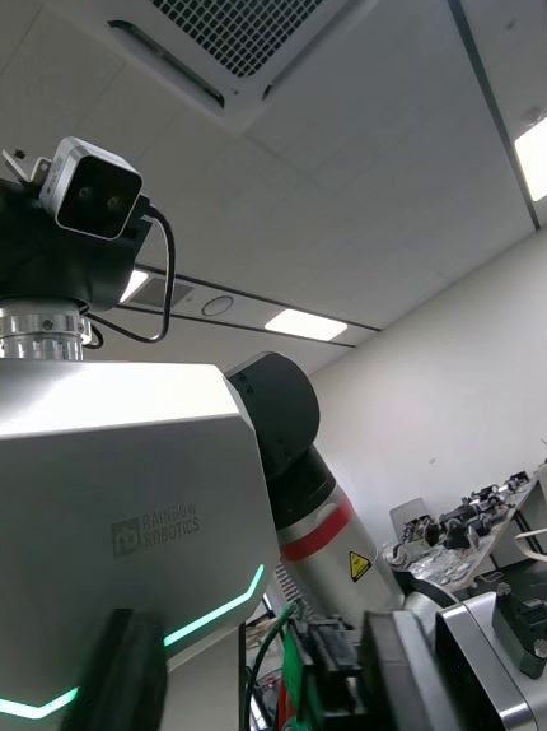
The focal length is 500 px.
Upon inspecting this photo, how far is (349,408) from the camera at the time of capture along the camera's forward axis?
5843 millimetres

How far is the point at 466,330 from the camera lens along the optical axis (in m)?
5.119

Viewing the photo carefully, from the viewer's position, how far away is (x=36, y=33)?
59.11 inches

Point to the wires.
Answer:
(291, 704)

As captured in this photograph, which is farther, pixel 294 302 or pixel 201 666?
pixel 294 302

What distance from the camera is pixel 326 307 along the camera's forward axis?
445.0cm

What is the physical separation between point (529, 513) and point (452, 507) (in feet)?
4.323

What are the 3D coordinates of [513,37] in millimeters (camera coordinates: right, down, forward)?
(1170, -1598, 2479)

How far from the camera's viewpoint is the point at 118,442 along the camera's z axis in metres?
0.237

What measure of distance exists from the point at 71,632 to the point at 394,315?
536.4 centimetres

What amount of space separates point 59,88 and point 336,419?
15.661 feet

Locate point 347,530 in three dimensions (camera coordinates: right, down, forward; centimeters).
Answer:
(7.0, 15.4, 46.3)

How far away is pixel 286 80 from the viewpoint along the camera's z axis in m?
2.009

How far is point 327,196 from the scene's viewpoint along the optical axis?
2.991 metres

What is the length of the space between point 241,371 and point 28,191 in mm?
211

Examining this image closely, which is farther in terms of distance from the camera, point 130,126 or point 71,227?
point 130,126

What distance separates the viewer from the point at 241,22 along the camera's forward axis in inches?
67.34

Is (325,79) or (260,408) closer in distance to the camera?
(260,408)
